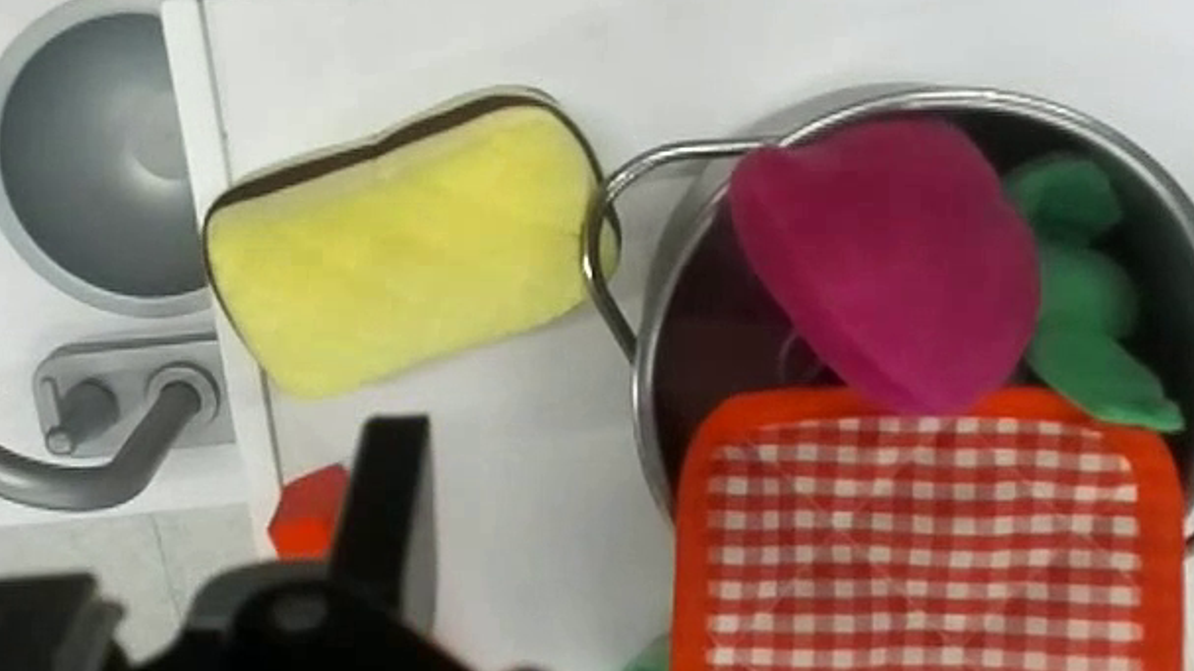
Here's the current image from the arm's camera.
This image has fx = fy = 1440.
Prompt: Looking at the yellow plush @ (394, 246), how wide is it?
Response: 1.9 inches

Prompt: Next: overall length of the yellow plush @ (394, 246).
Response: 3.2 inches

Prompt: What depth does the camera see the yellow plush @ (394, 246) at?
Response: 11.5 inches

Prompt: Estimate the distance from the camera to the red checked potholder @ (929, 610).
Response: 11.6 inches

